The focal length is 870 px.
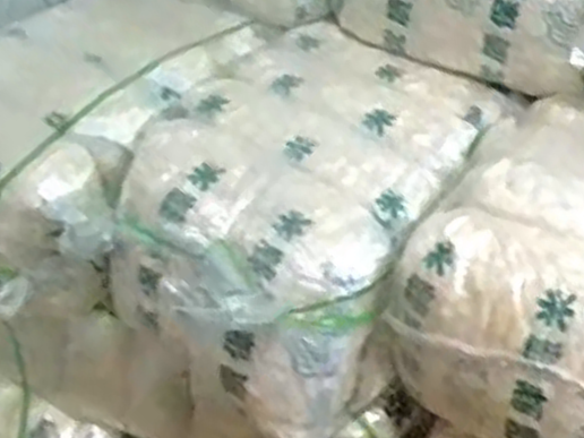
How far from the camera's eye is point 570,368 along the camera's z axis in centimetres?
62.4

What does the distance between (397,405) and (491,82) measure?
332 millimetres

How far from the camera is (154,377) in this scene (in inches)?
37.10

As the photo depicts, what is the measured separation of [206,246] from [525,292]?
0.904 feet

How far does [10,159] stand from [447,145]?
389 mm

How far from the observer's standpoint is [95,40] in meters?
1.003

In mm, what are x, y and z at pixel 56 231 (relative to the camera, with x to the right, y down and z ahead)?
(-198, 8, 811)

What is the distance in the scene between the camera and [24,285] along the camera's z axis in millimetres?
842

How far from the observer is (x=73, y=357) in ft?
3.146

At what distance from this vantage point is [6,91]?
0.922 m

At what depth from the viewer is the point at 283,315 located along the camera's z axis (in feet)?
2.332

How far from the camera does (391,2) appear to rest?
0.869 m

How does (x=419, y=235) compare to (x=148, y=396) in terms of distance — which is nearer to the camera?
(x=419, y=235)

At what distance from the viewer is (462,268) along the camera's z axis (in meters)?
0.676

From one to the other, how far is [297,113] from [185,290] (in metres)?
0.250

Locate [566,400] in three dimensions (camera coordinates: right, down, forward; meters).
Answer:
(0.204, 0.136, 0.634)

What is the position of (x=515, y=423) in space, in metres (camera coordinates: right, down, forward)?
(0.174, 0.160, 0.671)

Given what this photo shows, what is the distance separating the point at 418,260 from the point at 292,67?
0.284 meters

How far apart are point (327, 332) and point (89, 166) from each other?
27.9cm
